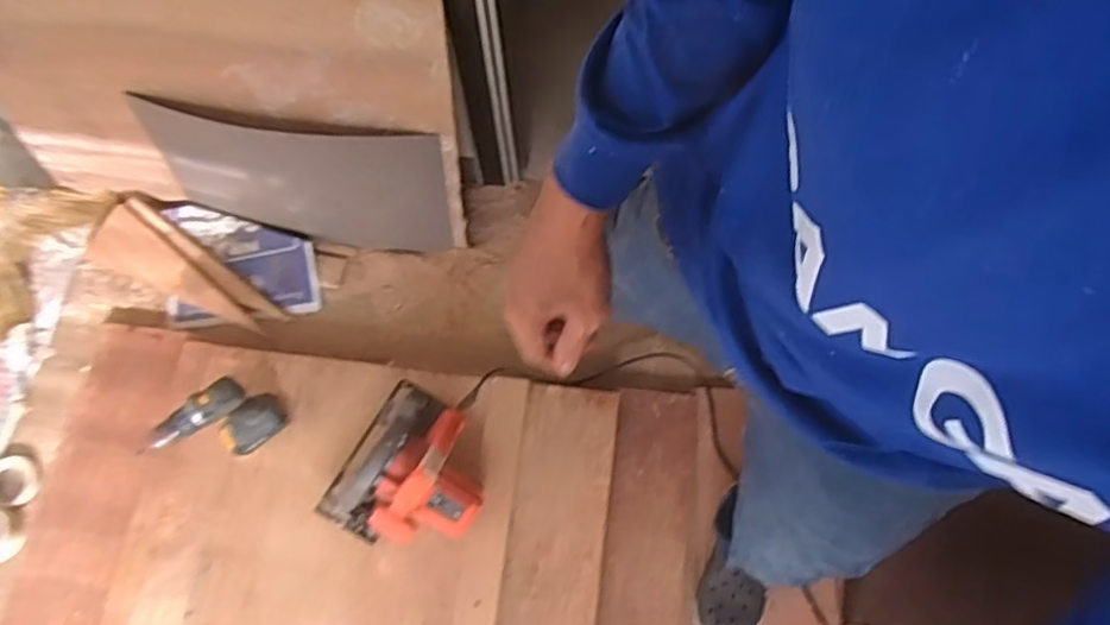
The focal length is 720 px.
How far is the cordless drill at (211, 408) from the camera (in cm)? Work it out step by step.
Edges: (144, 448), (288, 412)
Physical size ≈ 25.8 cm
Apparent size = √((288 - 144)² + (448 - 412)²) = 148 px
Distance = focal length × physical size / apparent size = 720 × 25.8 / 148 = 125.5 cm
